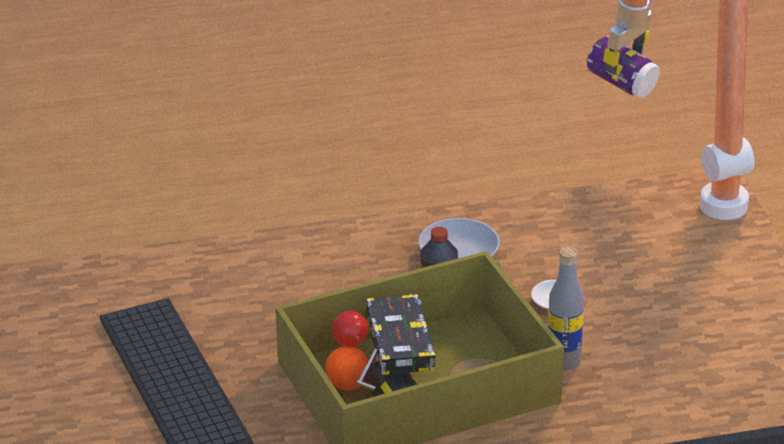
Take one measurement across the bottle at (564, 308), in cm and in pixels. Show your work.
True span ≈ 5.8 cm
Endpoints: (548, 308), (582, 309)
Span in pixels = √((582 − 548)² + (309 − 308)²) = 34 px
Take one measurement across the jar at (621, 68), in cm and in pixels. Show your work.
True span ≈ 7.9 cm
Endpoints: (613, 84), (632, 50)
Span in pixels = √((632 − 613)² + (84 − 50)²) = 39 px
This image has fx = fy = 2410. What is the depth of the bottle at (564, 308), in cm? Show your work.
Depth = focal length × true span ÷ span in pixels = 2410 × 5.8 ÷ 34 = 411.1 cm
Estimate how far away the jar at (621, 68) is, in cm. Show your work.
Depth = focal length × true span ÷ span in pixels = 2410 × 7.9 ÷ 39 = 488.2 cm
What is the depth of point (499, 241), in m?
4.430
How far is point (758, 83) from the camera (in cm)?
638.6
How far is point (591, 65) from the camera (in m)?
4.852
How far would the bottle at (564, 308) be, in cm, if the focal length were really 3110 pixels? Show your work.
Depth = focal length × true span ÷ span in pixels = 3110 × 5.8 ÷ 34 = 530.5 cm
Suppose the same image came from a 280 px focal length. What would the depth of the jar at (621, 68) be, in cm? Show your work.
Depth = focal length × true span ÷ span in pixels = 280 × 7.9 ÷ 39 = 56.7 cm
